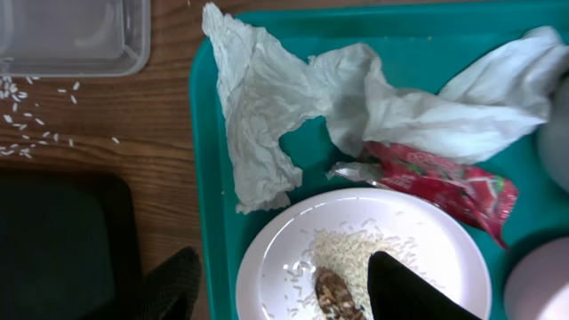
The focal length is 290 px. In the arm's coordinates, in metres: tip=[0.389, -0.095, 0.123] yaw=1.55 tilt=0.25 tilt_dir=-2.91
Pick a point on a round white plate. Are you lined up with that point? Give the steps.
Round white plate: at (348, 210)
Spot straight below the gripper: (294, 174)
Offset right in the picture ≈ 0.041 m
Offset up in the picture ≈ -0.027 m
Picture right, in the arm's axes = (cos(yaw), sin(yaw)) = (cos(1.55), sin(1.55)) = (0.021, 1.000)
Picture up, in the arm's axes = (-sin(yaw), cos(yaw)) = (-1.000, 0.021)
Move = offset right · picture right + offset up · picture up = 0.041 · (0.021, 1.000) + (-0.027) · (-1.000, 0.021) = (0.028, 0.040) m
New position = tip + move = (0.389, -0.095) + (0.028, 0.040) = (0.417, -0.055) m
Distance to move = √(0.028² + 0.040²) = 0.049 m
Lined up (within 0.02 m)? 0.049 ≥ 0.02, so no
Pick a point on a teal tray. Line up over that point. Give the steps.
Teal tray: at (429, 39)
Spot straight below the gripper: (294, 174)
Offset right in the picture ≈ 0.088 m
Offset up in the picture ≈ 0.093 m
Picture right, in the arm's axes = (cos(yaw), sin(yaw)) = (cos(1.55), sin(1.55)) = (0.021, 1.000)
Picture up, in the arm's axes = (-sin(yaw), cos(yaw)) = (-1.000, 0.021)
Move = offset right · picture right + offset up · picture up = 0.088 · (0.021, 1.000) + 0.093 · (-1.000, 0.021) = (-0.091, 0.090) m
New position = tip + move = (0.389, -0.095) + (-0.091, 0.090) = (0.298, -0.005) m
Distance to move = √((-0.091)² + 0.090²) = 0.128 m
Lined up already (within 0.02 m)? 0.128 ≥ 0.02, so no
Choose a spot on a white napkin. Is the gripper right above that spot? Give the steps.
White napkin: at (460, 124)
Spot straight below the gripper: (294, 174)
Offset right in the picture ≈ 0.090 m
Offset up in the picture ≈ 0.041 m
Picture right, in the arm's axes = (cos(yaw), sin(yaw)) = (cos(1.55), sin(1.55)) = (0.021, 1.000)
Picture up, in the arm's axes = (-sin(yaw), cos(yaw)) = (-1.000, 0.021)
Move = offset right · picture right + offset up · picture up = 0.090 · (0.021, 1.000) + 0.041 · (-1.000, 0.021) = (-0.039, 0.091) m
New position = tip + move = (0.389, -0.095) + (-0.039, 0.091) = (0.350, -0.004) m
Distance to move = √((-0.039)² + 0.091²) = 0.099 m
Lined up (within 0.02 m)? 0.099 ≥ 0.02, so no
